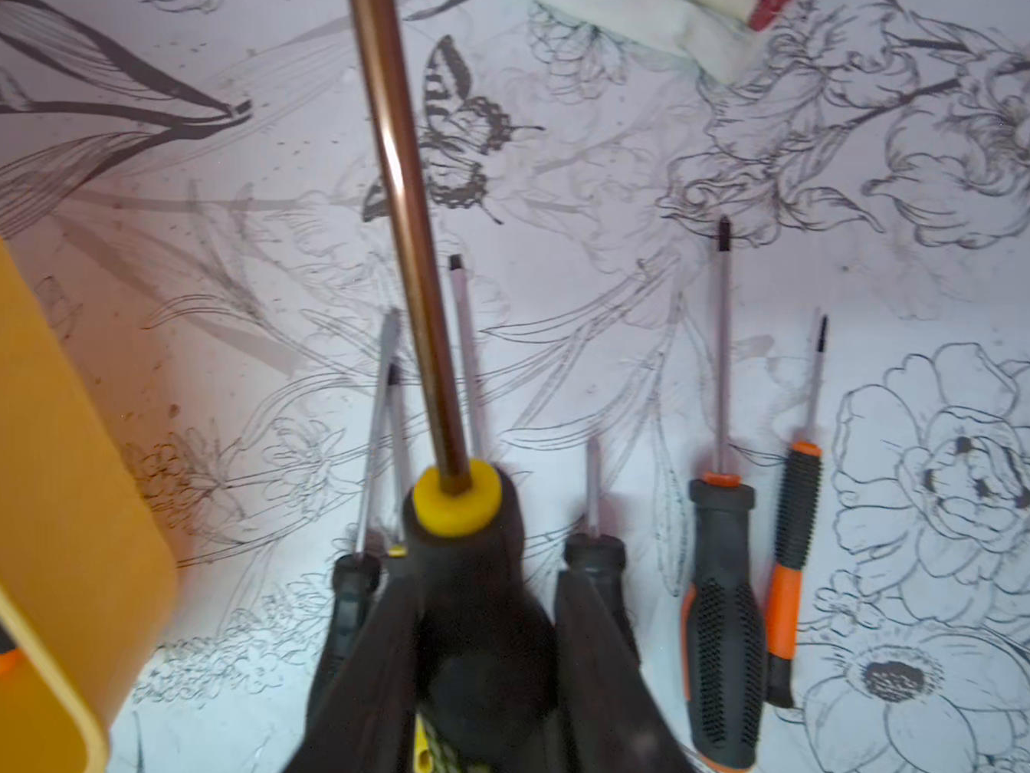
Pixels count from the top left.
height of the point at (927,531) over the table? 0.0 cm.
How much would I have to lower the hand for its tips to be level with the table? 13.7 cm.
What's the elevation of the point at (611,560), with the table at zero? 2.1 cm.
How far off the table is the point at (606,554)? 2.2 cm.
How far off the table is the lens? 23.5 cm.
